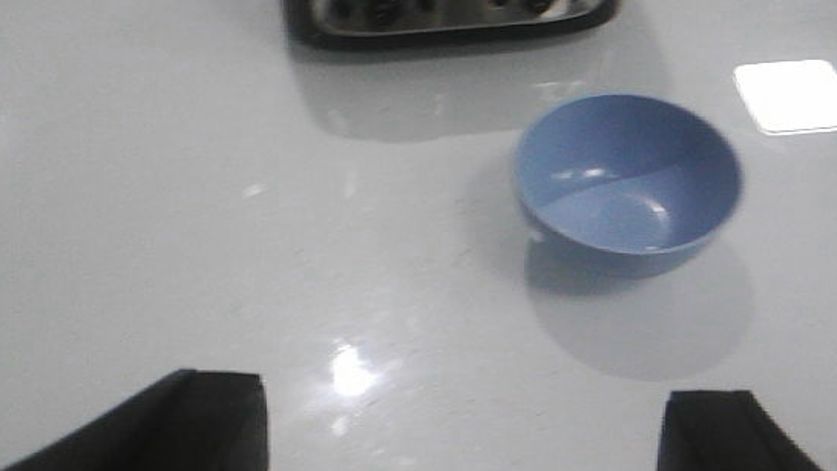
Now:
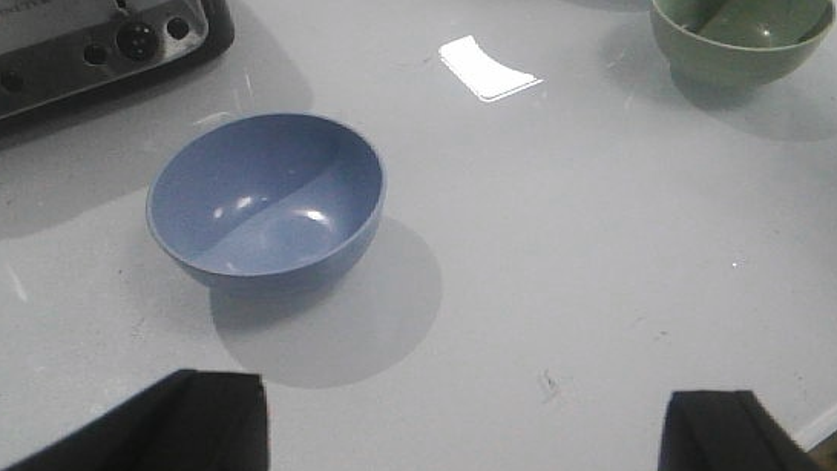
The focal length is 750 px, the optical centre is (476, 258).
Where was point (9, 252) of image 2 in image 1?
[379, 151]
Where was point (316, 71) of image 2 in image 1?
[683, 65]
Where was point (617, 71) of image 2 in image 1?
out of view
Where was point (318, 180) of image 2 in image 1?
[665, 172]
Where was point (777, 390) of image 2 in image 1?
out of view
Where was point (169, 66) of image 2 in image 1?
[553, 25]
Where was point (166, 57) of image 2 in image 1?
[555, 15]
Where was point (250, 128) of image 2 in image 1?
[620, 106]
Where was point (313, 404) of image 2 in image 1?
[600, 386]
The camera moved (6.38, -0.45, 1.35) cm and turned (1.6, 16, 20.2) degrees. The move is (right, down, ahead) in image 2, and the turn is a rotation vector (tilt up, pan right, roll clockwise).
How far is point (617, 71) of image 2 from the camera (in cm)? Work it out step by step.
Same point in image 1: out of view, so can't triangulate
Depth ≈ 60.4 cm
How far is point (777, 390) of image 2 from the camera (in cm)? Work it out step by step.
Same point in image 1: out of view, so can't triangulate
Depth ≈ 41.5 cm
